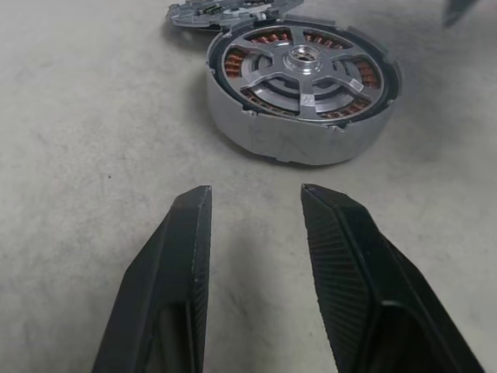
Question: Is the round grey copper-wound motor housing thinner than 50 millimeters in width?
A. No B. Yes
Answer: A. No

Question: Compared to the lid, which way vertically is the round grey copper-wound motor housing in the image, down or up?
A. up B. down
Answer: B. down

